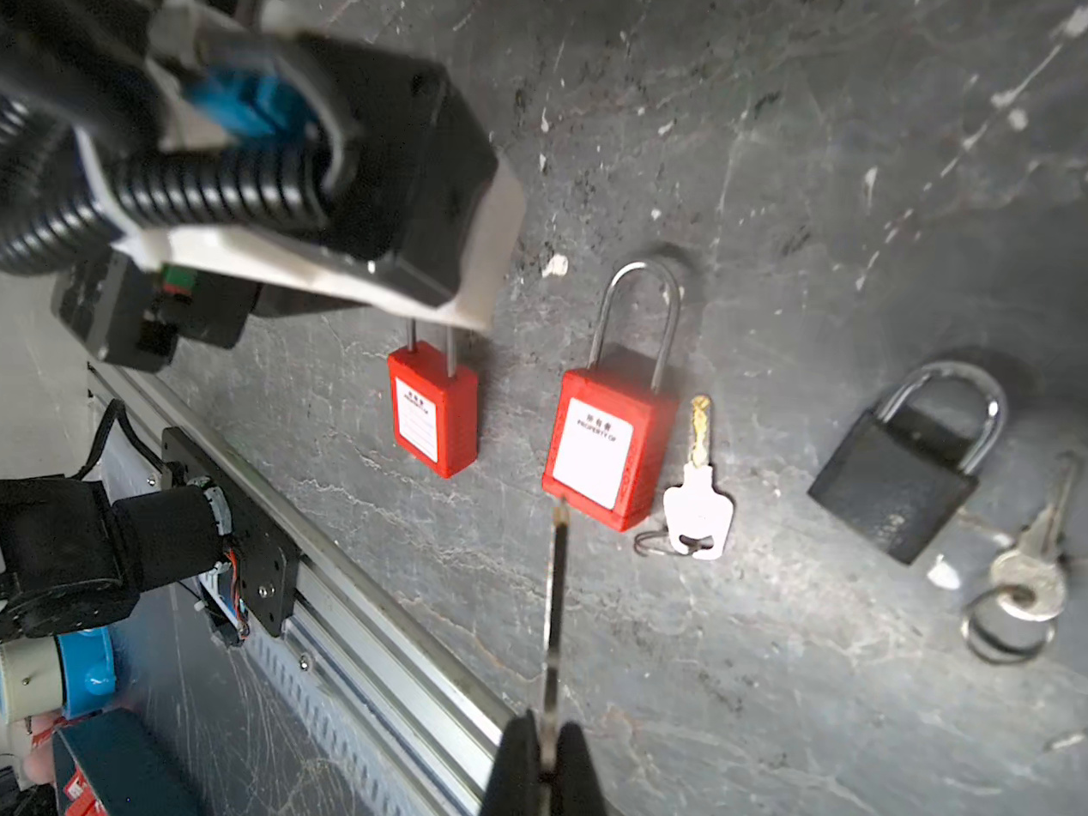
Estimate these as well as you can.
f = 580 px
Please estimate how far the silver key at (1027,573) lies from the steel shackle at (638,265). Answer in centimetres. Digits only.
13.6

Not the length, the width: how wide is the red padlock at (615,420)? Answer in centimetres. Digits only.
4.1

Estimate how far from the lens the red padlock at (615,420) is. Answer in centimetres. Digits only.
19.8

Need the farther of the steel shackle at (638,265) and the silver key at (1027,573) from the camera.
steel shackle

